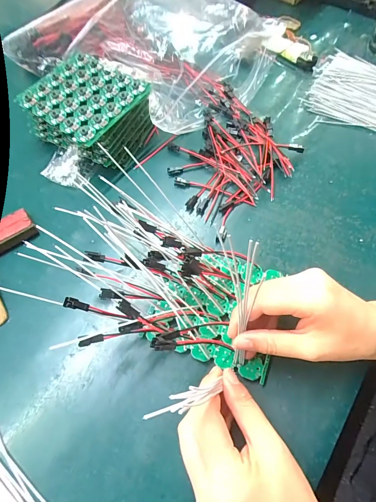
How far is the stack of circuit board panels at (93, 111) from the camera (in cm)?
38.2
